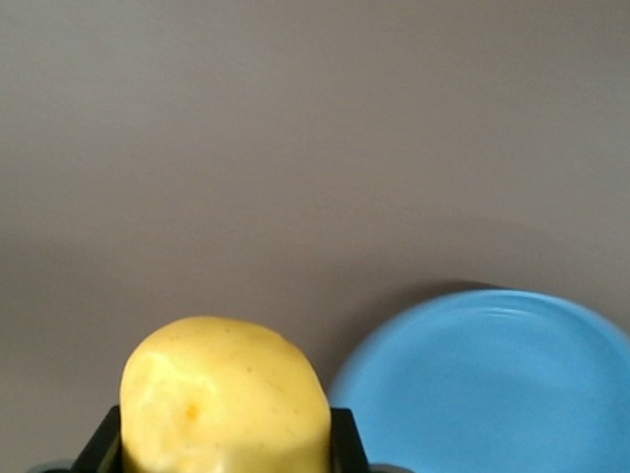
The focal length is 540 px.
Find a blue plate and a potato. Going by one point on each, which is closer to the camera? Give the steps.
Blue plate: pixel (514, 393), depth ~ 33.9 cm
Potato: pixel (225, 404), depth ~ 13.0 cm
Comparison: 13.0 < 33.9
Closer to the camera: potato
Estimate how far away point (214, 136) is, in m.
0.341
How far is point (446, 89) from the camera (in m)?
0.325
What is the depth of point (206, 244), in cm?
35.1
